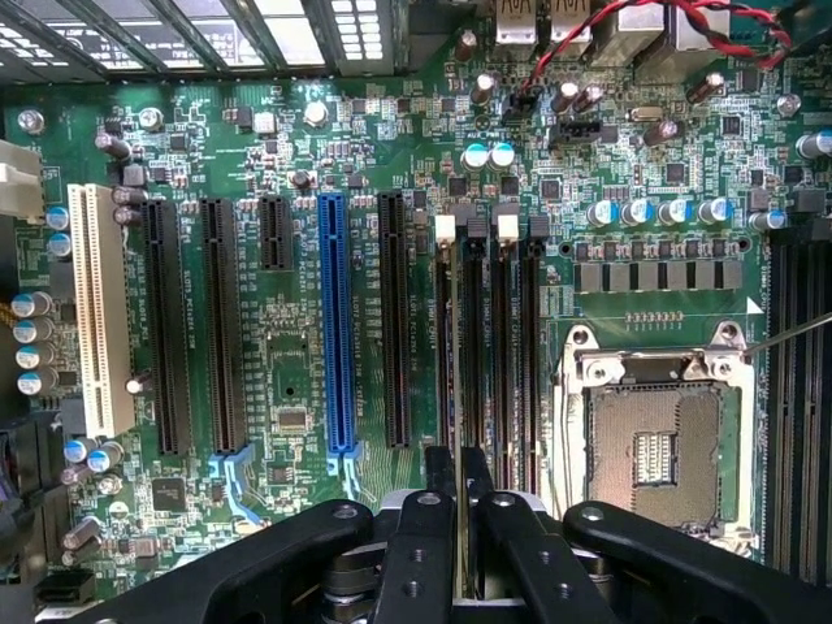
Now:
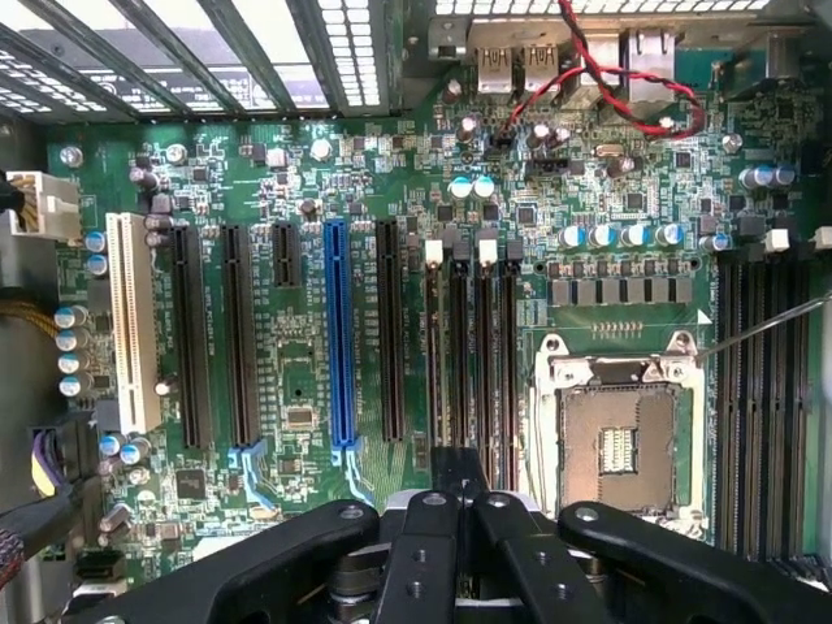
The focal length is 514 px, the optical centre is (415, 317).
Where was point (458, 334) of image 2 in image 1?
[472, 325]
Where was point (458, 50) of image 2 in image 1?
out of view
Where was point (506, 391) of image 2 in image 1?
[527, 391]
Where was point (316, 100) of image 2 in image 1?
[311, 58]
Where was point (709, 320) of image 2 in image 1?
[760, 309]
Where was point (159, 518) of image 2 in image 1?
[133, 532]
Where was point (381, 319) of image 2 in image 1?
[384, 307]
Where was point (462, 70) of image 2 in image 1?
[477, 22]
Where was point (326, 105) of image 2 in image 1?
[322, 62]
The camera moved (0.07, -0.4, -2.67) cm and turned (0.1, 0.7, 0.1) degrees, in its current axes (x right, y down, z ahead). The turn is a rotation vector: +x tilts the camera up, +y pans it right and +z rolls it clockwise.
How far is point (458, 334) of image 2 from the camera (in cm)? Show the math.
In image 1: (472, 325)
Lens distortion: small
Corrected for the turn = (472, 325) rotated by (-0.1, -0.7, -0.1) degrees = (466, 326)
Parallax in x = 466 − 458 = 8 px, too small to triangulate
Depth by eye ≈ 21.3 cm
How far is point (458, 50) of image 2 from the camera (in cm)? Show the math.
In image 1: out of view, so can't triangulate
Depth by eye ≈ 18.1 cm
